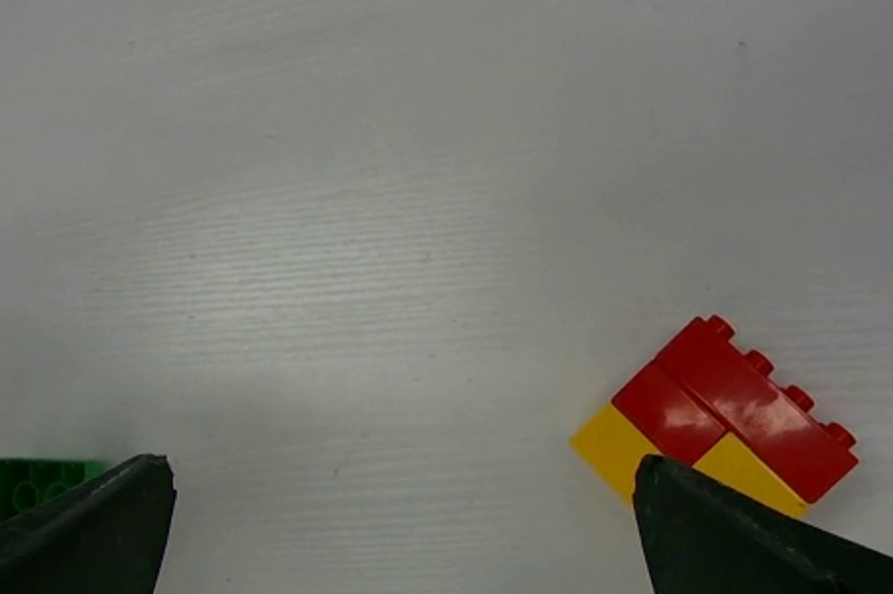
Which edge should a side-to-side scan start from, right or left, if the green lego near (22,484) is meant to come after the red lego near (805,451)?
right
Which is horizontally closer to the image's left edge, the green lego near (22,484) or the red lego near (805,451)?
the green lego
